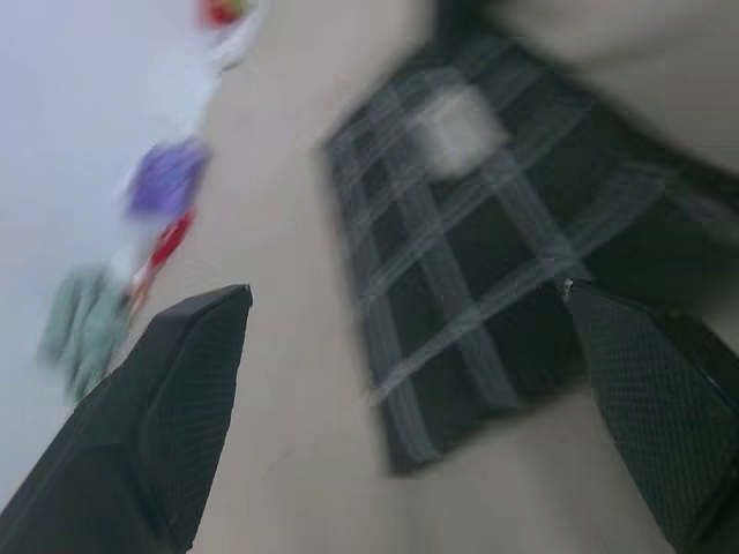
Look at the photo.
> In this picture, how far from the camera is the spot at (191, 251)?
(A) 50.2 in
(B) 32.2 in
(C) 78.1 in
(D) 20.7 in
D
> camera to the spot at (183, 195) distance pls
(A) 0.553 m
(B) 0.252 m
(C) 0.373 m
A
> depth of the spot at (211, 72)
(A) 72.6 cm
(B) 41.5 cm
A
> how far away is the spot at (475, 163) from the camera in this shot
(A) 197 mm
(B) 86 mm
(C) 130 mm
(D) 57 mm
A
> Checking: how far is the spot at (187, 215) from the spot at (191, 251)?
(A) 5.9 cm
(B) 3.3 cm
A
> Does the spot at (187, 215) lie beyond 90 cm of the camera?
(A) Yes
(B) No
B
